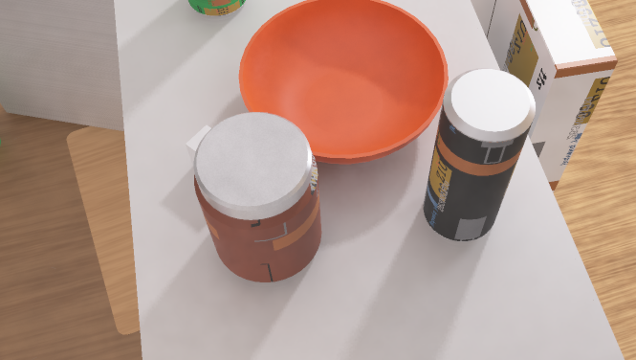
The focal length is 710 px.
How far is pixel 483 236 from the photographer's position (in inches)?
20.07

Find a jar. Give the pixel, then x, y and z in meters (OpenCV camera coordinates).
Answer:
(259,195), at (-0.034, 0.009, 0.413)

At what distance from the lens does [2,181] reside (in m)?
0.87

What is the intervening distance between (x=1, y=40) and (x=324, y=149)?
0.44m

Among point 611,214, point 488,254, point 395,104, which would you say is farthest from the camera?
point 611,214

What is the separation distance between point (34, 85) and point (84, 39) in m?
0.14

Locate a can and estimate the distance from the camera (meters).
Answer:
(476, 151), 0.407 meters

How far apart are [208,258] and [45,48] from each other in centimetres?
39.9

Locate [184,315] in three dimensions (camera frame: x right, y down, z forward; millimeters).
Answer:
(-91, 92, 487)

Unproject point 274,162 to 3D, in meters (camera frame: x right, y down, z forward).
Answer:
(-0.025, -0.010, 0.424)

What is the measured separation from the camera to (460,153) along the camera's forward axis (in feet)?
1.37

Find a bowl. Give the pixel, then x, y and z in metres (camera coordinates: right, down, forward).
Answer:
(346, 76), at (0.024, -0.085, 0.585)

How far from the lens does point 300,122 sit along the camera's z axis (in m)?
0.56

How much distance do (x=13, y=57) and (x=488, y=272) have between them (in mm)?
590

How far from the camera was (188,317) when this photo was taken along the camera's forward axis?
48.6cm

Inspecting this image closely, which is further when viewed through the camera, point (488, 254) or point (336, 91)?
point (336, 91)

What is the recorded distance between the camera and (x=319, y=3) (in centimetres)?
57.9

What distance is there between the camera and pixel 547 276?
0.49 meters

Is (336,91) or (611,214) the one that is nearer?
(336,91)

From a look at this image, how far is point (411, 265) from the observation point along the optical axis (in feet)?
1.64
